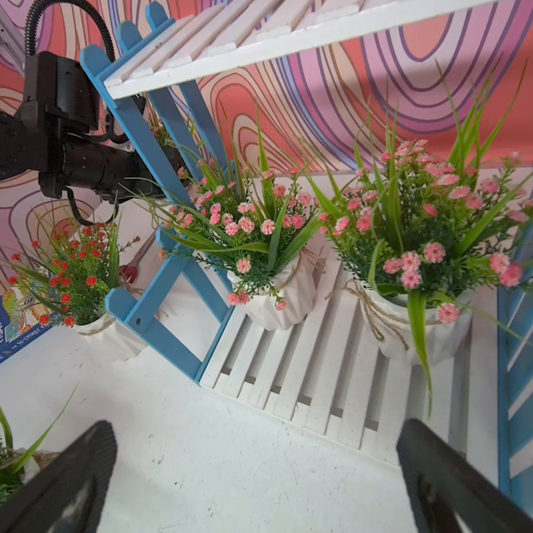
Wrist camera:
- sideways + vertical offset from gripper axis to the pink plant at 435,252
Tell me briefly.
- The offset is 0.101 m right and 0.017 m up.
- The pink plant at 435,252: how far in front of the fingers, along the direction the hand points? Tell me briefly.
- Estimated 0.096 m.
